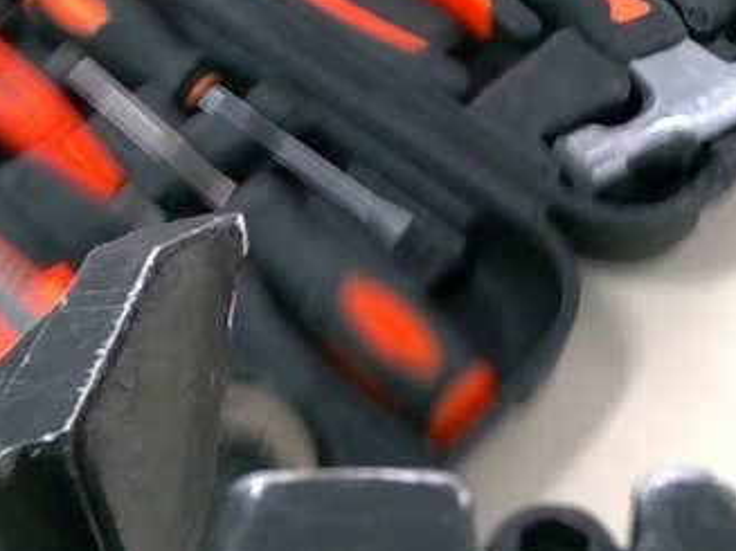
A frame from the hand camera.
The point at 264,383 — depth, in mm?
211mm

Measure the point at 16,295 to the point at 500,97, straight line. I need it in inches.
5.6in

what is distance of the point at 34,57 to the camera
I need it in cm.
29.6cm

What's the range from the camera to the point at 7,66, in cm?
28.5cm

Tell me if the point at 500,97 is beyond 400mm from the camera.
No

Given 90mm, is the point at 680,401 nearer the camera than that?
No

